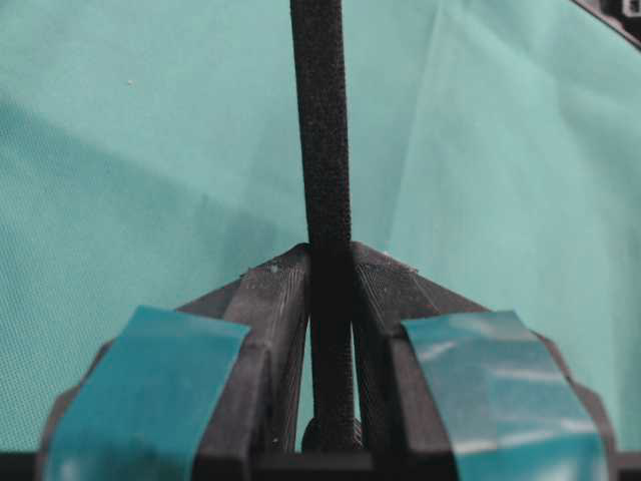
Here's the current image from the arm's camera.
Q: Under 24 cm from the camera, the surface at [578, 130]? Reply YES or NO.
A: NO.
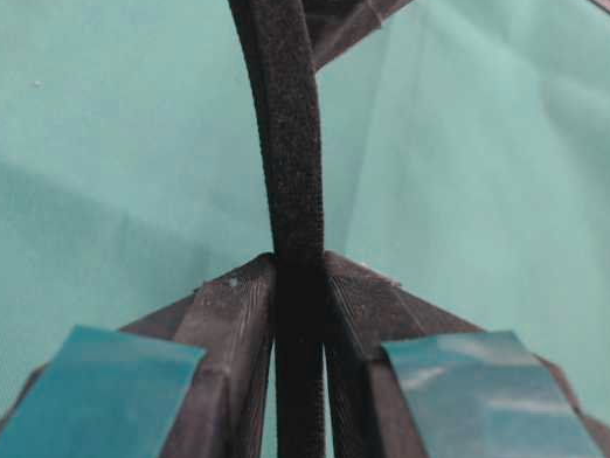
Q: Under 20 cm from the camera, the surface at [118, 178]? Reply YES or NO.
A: NO.
